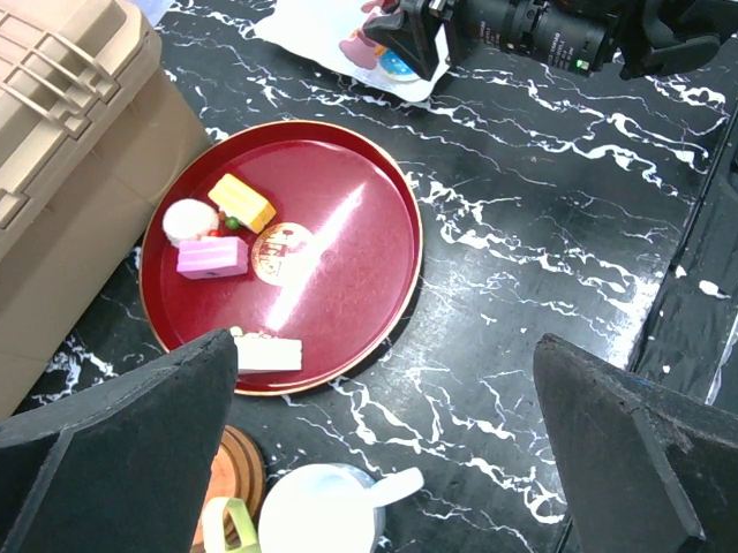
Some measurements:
lateral correction for the white mug near (323,517) ... left
forward reach from the gripper tips to the white mug near (323,517) ... 1.8 centimeters
